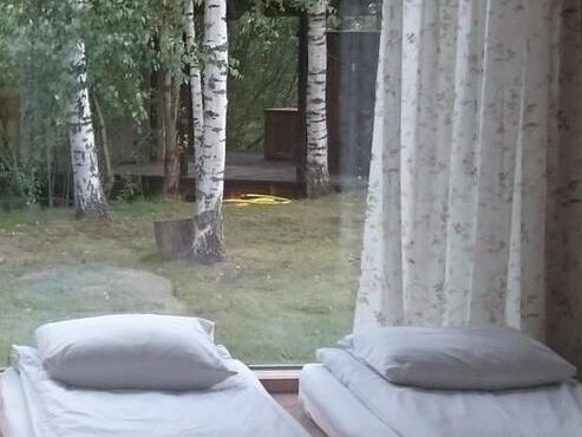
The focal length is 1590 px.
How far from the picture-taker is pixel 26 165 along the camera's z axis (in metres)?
5.51

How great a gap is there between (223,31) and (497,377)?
1.50m

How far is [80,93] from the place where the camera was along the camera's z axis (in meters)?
5.52

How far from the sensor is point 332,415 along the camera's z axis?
504 cm

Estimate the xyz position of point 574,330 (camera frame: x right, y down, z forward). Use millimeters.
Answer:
(956, 387, 5818)

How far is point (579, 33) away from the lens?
5708 mm

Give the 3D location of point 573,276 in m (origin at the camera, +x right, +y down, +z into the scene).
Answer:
(0.95, 0.20, 5.78)

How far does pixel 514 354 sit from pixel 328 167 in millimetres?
1004

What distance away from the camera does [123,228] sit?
5643mm

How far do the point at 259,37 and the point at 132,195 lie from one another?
27.7 inches

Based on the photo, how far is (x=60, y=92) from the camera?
552cm

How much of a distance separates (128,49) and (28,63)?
348 millimetres

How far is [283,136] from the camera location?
225 inches

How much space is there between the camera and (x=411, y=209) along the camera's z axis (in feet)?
18.7

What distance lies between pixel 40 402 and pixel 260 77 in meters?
1.52

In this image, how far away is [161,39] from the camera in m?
5.57

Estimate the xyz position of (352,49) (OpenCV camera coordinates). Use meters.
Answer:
(0.21, -0.59, 5.75)

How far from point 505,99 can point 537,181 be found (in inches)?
11.7
